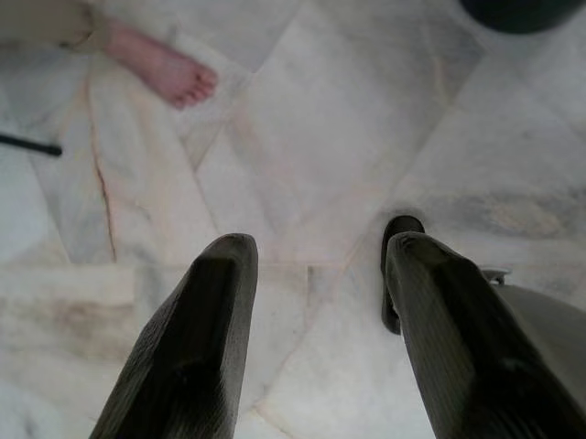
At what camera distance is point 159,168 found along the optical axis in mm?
718

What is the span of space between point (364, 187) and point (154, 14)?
54.1cm

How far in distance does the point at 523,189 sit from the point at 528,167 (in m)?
0.036

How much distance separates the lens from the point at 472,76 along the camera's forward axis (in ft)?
1.988

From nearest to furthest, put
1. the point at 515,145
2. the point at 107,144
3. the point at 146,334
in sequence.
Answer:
the point at 146,334, the point at 515,145, the point at 107,144

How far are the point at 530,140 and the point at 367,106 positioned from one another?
0.263 m

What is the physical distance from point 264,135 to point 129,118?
291 millimetres

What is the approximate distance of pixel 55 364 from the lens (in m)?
0.783

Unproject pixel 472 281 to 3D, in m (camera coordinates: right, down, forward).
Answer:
(0.032, 0.012, 0.068)

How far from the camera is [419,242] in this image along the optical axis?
89 millimetres

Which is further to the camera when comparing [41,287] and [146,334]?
[41,287]

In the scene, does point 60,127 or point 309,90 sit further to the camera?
point 60,127

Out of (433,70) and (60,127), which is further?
(60,127)

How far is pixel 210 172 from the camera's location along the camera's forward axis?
0.692m

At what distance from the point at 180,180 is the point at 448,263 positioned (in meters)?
0.687

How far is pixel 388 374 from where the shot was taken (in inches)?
24.61

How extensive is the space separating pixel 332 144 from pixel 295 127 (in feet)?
0.241

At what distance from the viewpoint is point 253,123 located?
673 mm

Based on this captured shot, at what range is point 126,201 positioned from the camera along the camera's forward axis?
0.733 metres

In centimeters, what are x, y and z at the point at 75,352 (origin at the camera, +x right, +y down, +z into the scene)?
(-46.6, 28.5, 77.0)

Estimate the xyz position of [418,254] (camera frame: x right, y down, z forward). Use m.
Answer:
(0.027, 0.008, 0.082)

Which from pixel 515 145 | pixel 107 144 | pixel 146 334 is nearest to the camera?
pixel 146 334

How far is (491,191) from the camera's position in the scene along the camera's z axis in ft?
1.963
